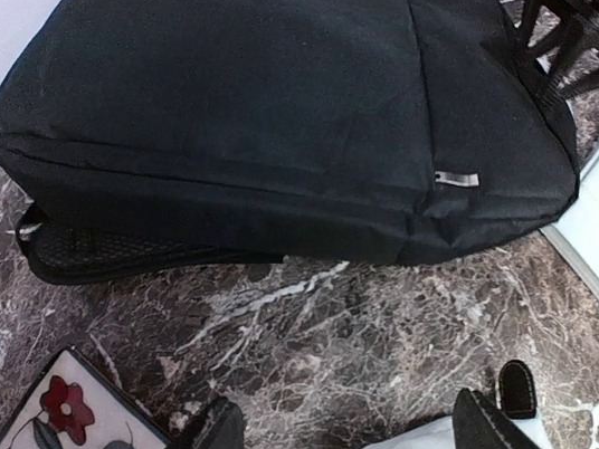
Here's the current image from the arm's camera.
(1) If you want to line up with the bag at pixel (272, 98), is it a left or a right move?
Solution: left
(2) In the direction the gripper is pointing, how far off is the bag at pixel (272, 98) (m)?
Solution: 0.155
